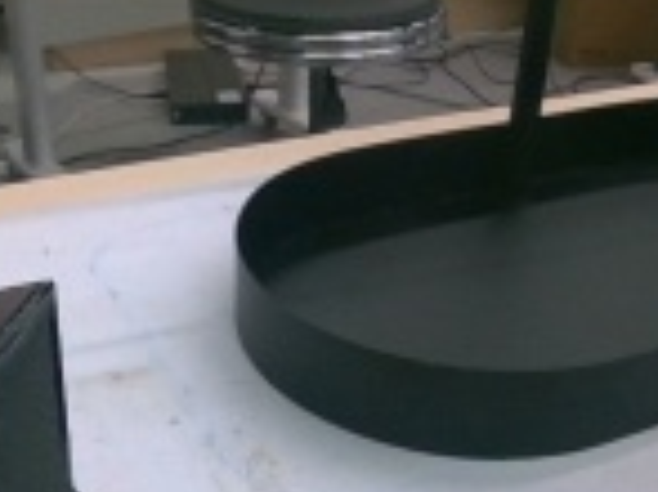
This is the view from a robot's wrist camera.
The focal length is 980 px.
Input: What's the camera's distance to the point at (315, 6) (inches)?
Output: About 45.8 in.
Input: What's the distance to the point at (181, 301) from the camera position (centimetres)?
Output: Around 33.5 cm.
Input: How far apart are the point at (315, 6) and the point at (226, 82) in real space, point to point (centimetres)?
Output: Looks like 117.7 cm.
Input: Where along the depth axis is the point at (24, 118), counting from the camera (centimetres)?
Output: Maybe 179.5 cm.
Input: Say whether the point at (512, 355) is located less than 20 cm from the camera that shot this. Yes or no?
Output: no
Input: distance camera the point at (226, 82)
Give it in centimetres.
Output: Approximately 231.3 cm.
